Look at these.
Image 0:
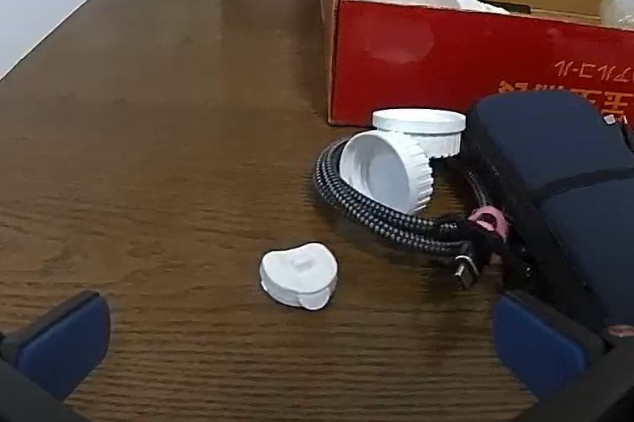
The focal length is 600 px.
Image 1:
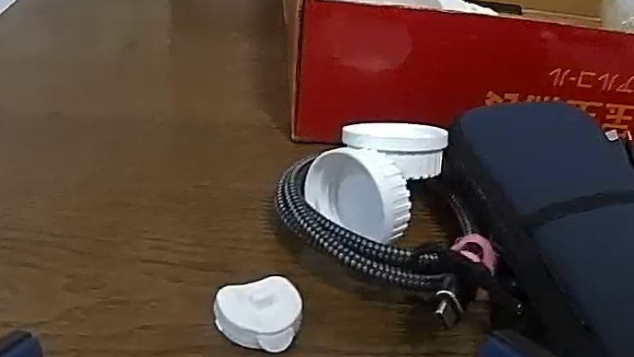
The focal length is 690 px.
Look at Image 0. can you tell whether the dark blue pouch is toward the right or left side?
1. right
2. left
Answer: 1.
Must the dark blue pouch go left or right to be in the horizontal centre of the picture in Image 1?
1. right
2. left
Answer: 2.
